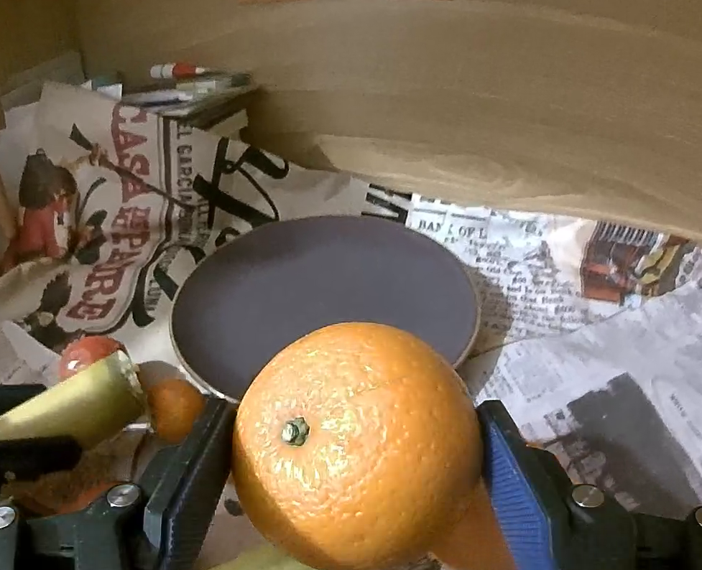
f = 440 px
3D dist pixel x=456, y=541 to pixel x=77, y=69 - 62.6 centimetres
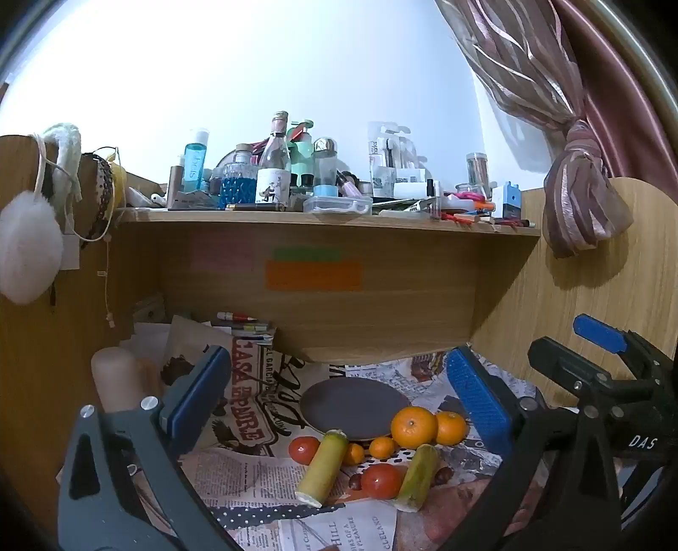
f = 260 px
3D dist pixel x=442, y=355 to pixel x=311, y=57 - 86.3 centimetres
